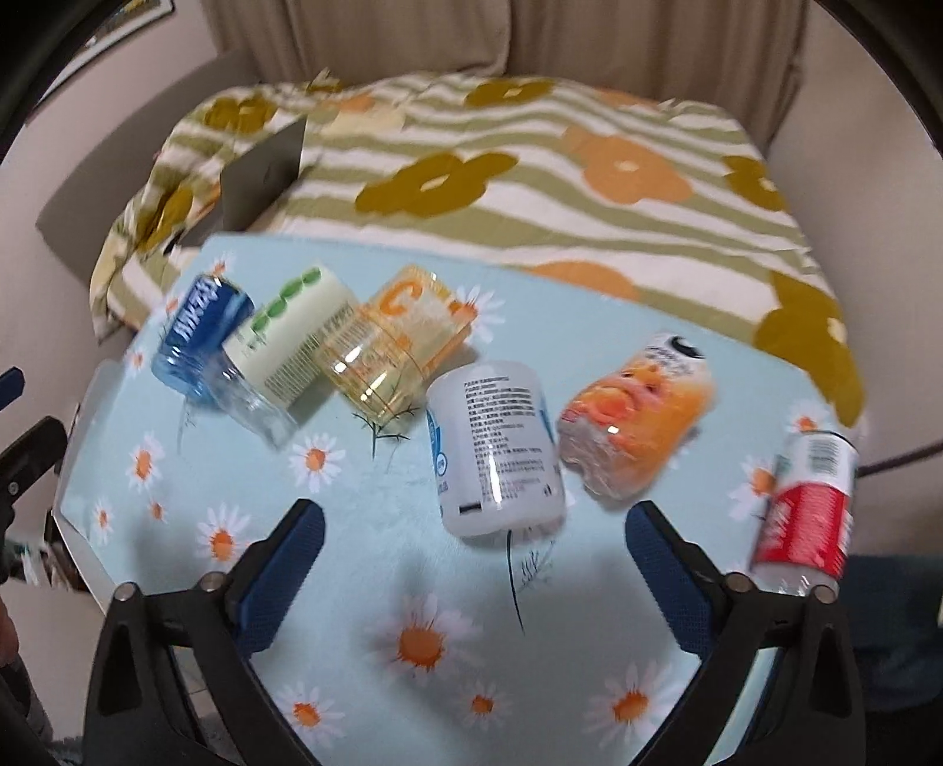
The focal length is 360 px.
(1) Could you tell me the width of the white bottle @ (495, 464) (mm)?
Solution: Around 57 millimeters, I'd say.
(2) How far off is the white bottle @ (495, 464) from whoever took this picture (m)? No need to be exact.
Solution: Depth: 0.15 meters.
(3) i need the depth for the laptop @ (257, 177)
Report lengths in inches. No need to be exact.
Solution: The camera is 22 inches from the laptop @ (257, 177).
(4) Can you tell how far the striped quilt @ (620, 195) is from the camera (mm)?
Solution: Somewhere near 567 millimeters.
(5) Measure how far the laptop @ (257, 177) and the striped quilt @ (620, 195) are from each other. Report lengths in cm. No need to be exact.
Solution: Around 74 centimeters.
